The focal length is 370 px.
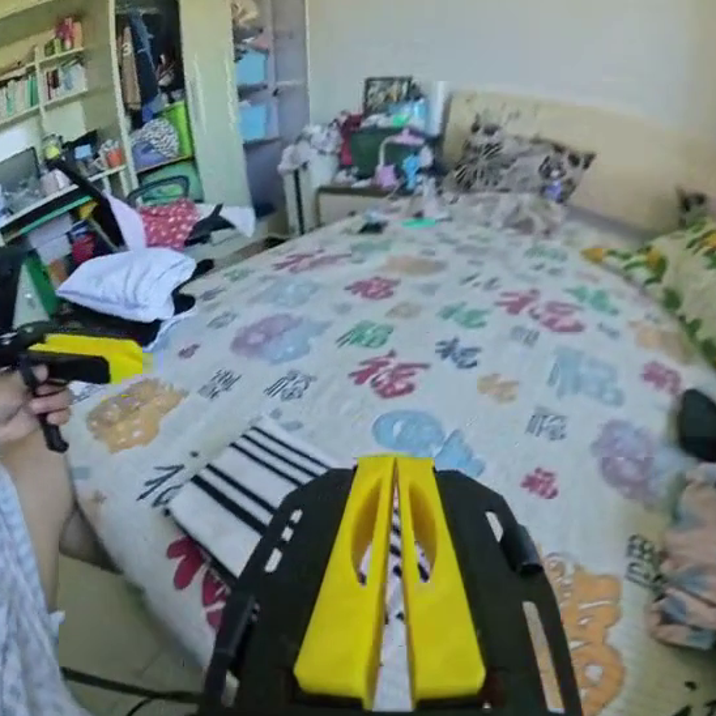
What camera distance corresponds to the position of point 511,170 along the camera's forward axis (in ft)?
6.064

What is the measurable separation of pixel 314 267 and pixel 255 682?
1.189 m

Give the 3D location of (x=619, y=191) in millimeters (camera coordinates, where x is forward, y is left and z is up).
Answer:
(1901, -1572, 1174)

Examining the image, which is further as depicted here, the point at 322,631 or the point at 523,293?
the point at 523,293

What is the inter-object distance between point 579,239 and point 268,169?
2.577 meters

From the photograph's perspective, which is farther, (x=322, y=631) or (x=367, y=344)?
(x=367, y=344)

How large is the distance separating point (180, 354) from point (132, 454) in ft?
0.973

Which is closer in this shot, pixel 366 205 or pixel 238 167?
pixel 366 205

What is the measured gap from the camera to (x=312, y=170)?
7.732 feet

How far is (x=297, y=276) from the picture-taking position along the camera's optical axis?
44.00 inches

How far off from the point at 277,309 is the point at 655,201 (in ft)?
7.664

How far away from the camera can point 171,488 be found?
494 millimetres

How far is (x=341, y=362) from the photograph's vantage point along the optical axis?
0.715m

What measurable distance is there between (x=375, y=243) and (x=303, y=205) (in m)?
1.430

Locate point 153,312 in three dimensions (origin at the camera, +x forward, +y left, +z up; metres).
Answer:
(0.801, 0.471, 0.128)

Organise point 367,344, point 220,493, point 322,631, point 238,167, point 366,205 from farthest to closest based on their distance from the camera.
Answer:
point 238,167 → point 366,205 → point 367,344 → point 220,493 → point 322,631

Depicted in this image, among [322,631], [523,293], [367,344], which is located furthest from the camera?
[523,293]

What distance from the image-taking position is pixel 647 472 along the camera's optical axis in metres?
0.464

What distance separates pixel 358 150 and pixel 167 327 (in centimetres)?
194.9

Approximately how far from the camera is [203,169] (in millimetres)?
2589

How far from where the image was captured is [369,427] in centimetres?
56.2

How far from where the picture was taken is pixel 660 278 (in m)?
1.117

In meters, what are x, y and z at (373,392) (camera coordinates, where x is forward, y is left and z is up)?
(0.632, -0.026, -0.058)
